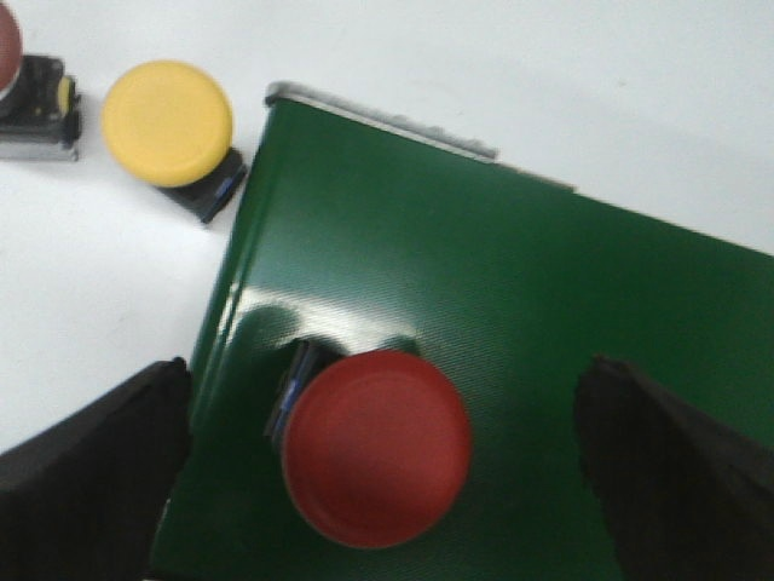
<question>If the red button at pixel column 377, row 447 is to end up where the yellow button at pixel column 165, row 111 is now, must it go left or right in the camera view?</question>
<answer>left</answer>
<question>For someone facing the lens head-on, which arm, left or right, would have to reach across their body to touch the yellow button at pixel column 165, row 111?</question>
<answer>left</answer>
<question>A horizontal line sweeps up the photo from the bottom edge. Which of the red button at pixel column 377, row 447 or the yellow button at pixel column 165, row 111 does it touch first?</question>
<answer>the red button</answer>
